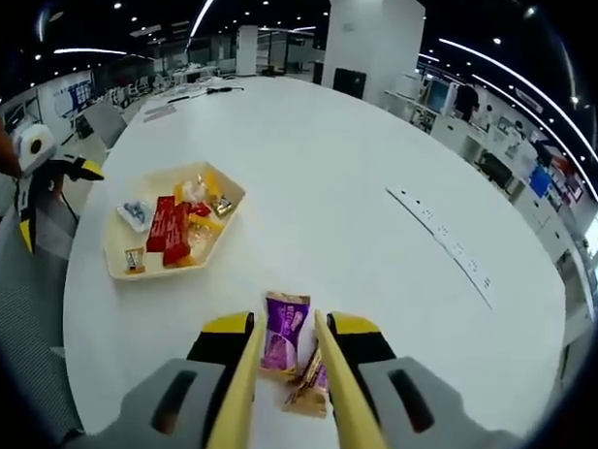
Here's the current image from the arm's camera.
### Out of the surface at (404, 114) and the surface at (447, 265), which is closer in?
The surface at (447, 265)

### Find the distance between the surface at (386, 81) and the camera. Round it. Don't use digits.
Two hundred eight centimetres

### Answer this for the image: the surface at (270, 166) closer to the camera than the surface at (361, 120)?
Yes

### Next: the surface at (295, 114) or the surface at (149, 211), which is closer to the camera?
The surface at (149, 211)

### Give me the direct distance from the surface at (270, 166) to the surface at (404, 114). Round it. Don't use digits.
Two hundred eighty-six centimetres

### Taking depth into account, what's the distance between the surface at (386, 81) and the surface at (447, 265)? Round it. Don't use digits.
Two hundred eighty-seven centimetres

